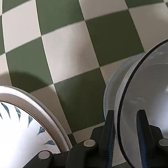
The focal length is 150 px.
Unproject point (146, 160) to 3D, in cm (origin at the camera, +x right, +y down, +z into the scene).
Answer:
(3.0, 4.0, 6.5)

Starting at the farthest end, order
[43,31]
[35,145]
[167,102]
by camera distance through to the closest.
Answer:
[43,31], [35,145], [167,102]

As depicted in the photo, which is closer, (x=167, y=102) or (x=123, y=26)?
(x=167, y=102)

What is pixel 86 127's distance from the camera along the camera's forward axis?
8.55 inches

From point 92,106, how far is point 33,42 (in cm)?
13.6

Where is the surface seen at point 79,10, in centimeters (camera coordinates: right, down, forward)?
(-1.3, -11.6, 21.9)

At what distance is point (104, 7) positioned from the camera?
216mm

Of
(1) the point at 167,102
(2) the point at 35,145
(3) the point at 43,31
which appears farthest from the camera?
(3) the point at 43,31

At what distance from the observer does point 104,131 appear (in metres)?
0.091

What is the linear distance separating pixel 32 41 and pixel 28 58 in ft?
0.092

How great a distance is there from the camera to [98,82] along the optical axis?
216 mm

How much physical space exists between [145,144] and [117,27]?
18.6 cm

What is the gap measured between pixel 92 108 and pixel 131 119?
0.273ft

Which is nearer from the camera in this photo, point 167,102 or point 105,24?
point 167,102

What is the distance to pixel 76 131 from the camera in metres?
0.218

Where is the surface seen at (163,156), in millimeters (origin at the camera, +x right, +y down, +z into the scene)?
(39, 39, 64)

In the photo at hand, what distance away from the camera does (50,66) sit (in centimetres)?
22.2

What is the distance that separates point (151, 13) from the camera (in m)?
0.209

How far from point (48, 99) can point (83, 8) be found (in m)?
0.151

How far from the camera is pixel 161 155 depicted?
65mm

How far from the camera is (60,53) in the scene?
0.724 feet

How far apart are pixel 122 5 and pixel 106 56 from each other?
0.296ft
